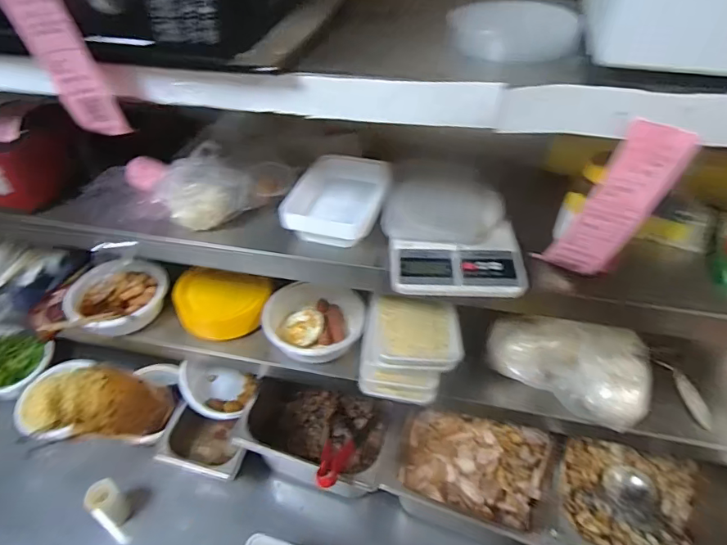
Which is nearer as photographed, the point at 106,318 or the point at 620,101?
the point at 620,101

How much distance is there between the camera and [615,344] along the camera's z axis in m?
0.754

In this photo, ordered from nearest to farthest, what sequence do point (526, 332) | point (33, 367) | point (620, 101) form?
point (620, 101), point (526, 332), point (33, 367)

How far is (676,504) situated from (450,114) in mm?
821

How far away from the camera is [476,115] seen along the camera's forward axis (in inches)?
17.95

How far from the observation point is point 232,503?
873 millimetres

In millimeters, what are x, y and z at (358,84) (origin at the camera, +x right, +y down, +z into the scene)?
(-6, -180, 467)

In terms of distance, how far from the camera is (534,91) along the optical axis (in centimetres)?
43.6

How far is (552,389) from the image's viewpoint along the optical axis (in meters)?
0.732

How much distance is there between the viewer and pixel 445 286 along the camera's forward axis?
1.918ft

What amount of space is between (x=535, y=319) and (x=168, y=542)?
0.723 metres

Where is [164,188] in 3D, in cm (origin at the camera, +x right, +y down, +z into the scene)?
(-26.7, -11.3, 63.8)

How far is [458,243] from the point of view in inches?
24.40

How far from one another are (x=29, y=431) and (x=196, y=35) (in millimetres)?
824

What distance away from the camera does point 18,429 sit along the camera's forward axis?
0.860 metres

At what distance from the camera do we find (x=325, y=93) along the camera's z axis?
0.475 metres

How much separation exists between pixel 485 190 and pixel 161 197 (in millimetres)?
438

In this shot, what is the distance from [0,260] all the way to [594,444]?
1.193 metres

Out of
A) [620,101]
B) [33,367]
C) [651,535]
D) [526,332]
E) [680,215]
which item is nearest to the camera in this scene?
[620,101]

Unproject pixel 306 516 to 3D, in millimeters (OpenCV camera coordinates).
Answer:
(-109, 464, 918)

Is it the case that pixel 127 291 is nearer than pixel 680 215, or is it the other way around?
pixel 680 215

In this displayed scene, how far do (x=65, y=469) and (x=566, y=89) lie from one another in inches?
39.71

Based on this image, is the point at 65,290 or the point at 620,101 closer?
the point at 620,101
